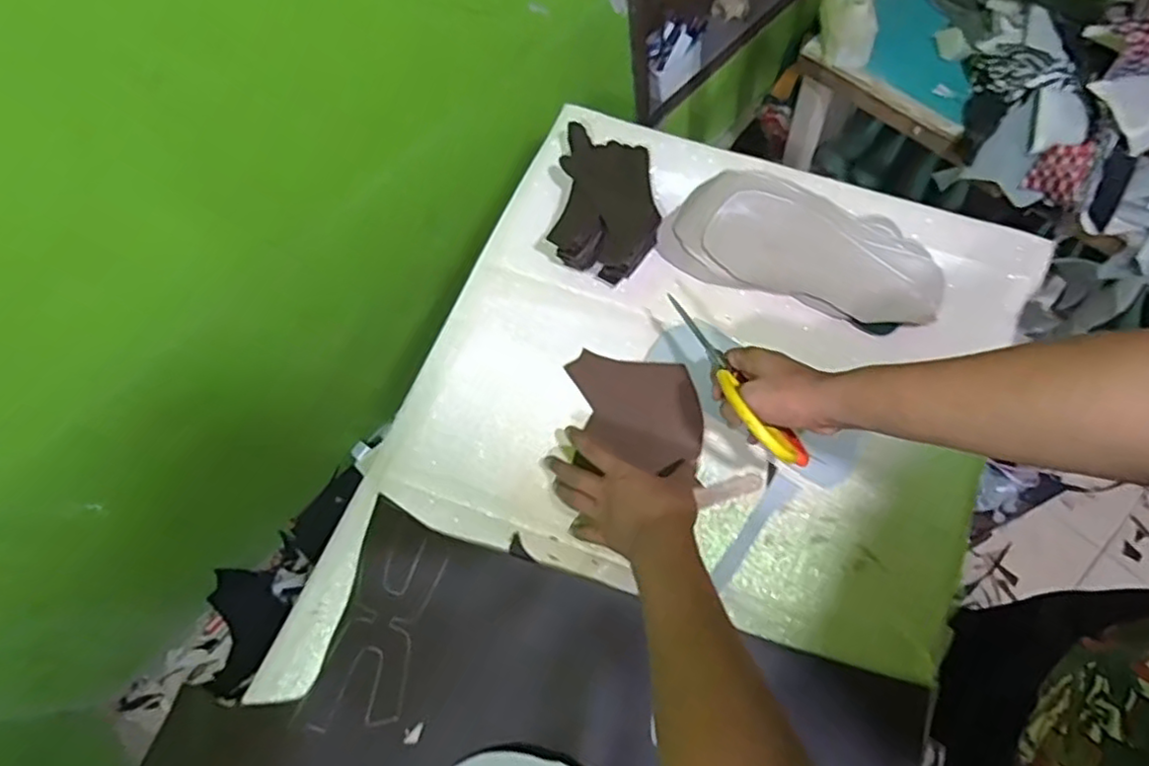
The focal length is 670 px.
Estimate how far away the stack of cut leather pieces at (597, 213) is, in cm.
77.3
